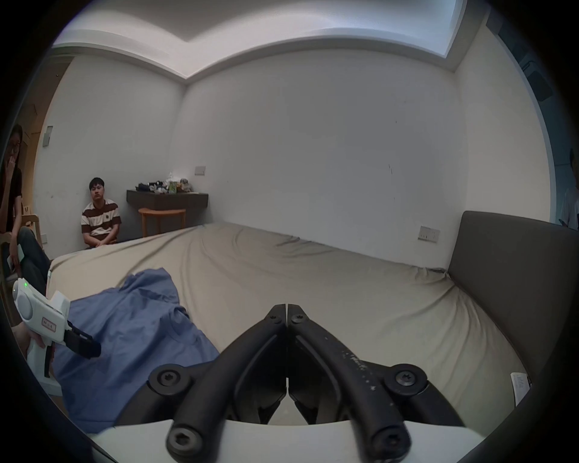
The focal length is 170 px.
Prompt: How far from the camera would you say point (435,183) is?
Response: I'd say 91.6 cm.

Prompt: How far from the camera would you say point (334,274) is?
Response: I'd say 79.8 cm.

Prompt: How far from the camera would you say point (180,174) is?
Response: I'd say 178.8 cm.

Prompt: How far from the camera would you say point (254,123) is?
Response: I'd say 134.2 cm.

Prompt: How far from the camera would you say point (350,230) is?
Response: I'd say 120.8 cm.

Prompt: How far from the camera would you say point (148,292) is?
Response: I'd say 38.5 cm.

